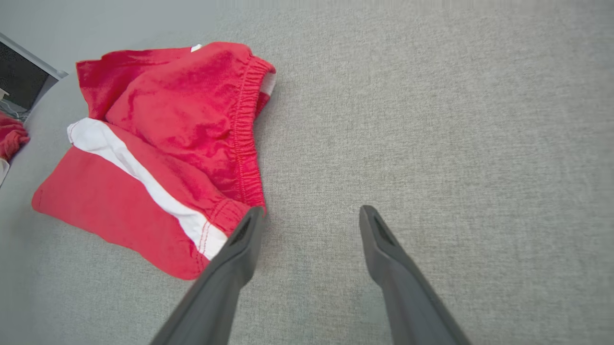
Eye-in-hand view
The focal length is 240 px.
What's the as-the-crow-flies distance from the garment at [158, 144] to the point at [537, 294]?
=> About 273mm
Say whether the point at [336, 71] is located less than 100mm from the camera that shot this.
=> No
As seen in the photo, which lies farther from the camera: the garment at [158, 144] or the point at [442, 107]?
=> The garment at [158, 144]
